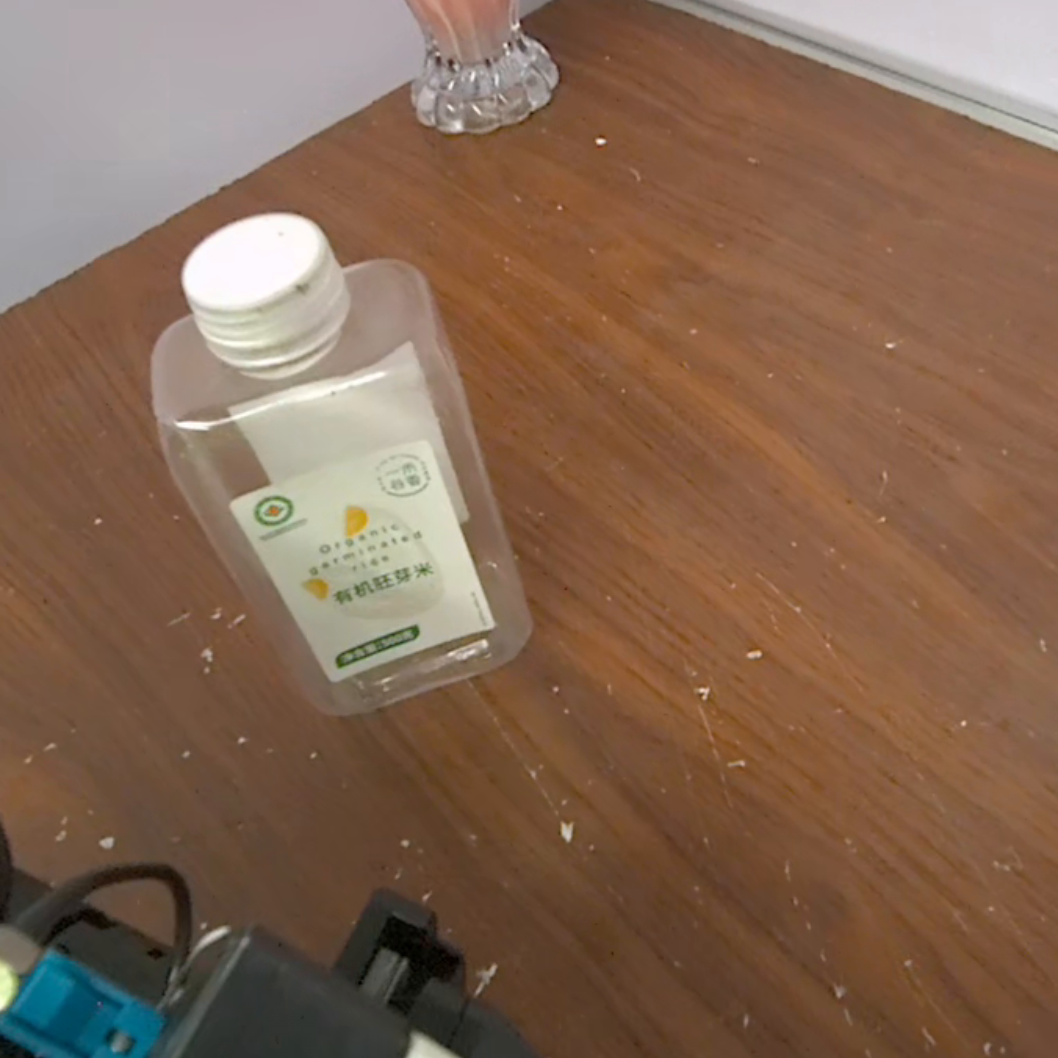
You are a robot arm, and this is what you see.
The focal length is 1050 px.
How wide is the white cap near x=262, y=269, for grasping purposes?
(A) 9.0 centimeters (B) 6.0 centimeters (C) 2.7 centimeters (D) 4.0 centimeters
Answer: D
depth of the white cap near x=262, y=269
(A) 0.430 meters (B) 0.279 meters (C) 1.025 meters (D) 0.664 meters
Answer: B
